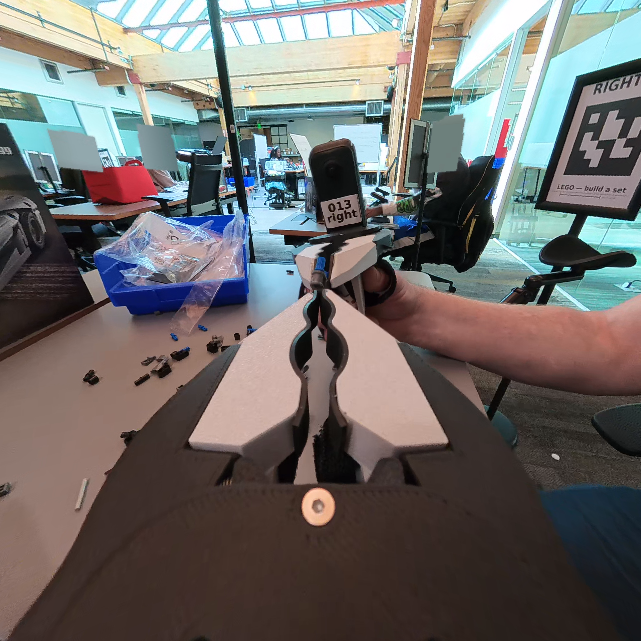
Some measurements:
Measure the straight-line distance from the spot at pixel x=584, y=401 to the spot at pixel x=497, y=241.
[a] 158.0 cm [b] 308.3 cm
b
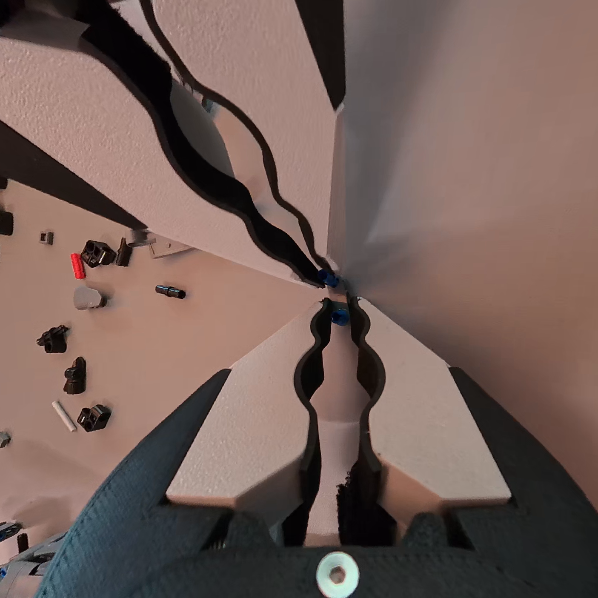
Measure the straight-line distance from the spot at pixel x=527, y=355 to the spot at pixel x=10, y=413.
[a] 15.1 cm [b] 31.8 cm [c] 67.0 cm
b
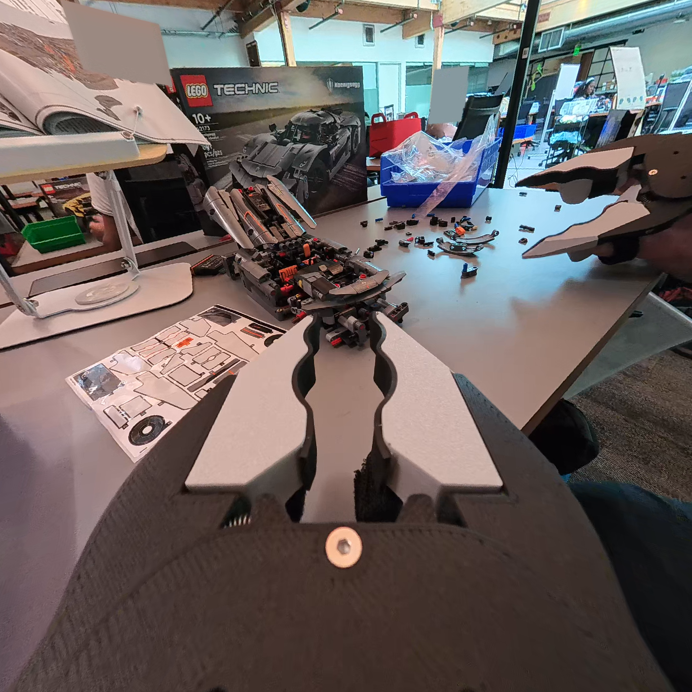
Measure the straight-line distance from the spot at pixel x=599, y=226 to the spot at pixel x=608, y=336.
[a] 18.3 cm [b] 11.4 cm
b
